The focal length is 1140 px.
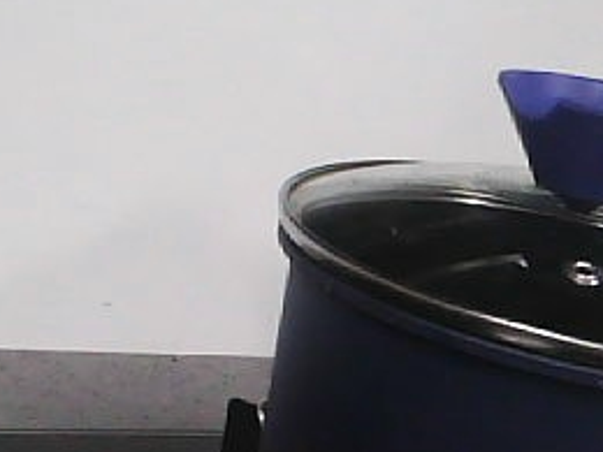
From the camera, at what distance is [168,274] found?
58.3 centimetres

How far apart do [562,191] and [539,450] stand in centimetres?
8.7

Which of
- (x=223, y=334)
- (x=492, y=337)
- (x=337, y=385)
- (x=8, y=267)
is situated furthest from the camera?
(x=223, y=334)

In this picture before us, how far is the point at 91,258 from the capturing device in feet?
1.862

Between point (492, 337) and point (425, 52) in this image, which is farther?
point (425, 52)

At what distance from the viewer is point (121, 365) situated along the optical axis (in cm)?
57.0

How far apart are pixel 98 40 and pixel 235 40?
0.216ft

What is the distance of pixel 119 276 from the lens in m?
0.575

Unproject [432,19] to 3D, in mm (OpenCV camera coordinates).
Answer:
(66, -104, 580)

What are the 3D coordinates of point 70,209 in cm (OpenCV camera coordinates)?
(-11.2, -0.8, 55.6)

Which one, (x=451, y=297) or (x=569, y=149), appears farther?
(x=569, y=149)

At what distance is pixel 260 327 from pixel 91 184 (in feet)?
0.401

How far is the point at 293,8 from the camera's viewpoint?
0.558 m

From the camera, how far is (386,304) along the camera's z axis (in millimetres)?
274

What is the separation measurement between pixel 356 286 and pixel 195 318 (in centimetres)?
32.3

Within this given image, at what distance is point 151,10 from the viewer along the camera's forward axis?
53.8cm

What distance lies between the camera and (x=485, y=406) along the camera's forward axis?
0.265 m

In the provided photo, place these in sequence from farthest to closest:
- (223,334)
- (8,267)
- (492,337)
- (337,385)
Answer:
(223,334) > (8,267) > (337,385) > (492,337)

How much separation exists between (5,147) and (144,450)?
0.524 feet

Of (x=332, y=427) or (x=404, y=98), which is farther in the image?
(x=404, y=98)

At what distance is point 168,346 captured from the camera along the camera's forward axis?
1.955 ft

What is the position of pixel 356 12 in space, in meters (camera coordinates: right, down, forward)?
(0.027, -0.106, 0.568)

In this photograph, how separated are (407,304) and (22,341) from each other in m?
0.344
